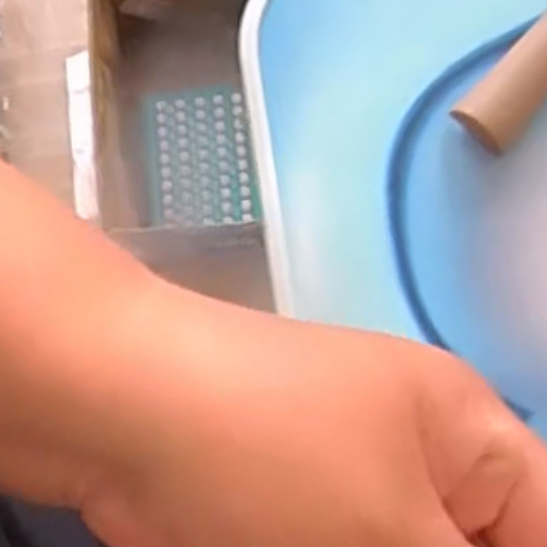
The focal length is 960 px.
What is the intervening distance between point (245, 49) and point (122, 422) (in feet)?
0.524

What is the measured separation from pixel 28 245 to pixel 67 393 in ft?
0.108

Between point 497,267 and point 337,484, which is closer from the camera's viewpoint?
point 337,484

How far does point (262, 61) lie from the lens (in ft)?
1.020

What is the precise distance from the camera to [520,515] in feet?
0.693

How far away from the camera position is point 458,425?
204mm

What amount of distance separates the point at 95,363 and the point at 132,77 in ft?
2.389

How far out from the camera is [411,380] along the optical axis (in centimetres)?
20.0

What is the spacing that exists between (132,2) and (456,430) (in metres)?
0.664

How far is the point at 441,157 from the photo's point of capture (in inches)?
11.55

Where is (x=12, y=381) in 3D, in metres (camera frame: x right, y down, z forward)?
(-0.052, 0.022, 0.199)

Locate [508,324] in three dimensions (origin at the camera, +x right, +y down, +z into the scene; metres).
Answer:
(0.069, 0.015, 0.276)

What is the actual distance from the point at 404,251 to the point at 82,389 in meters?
0.128

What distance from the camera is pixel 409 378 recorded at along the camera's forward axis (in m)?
0.200

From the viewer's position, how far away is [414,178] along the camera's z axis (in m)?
0.294

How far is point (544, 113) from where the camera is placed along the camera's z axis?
29.5 cm

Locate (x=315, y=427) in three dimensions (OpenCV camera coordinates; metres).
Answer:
(0.008, 0.029, 0.185)

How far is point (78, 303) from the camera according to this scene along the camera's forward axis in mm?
195
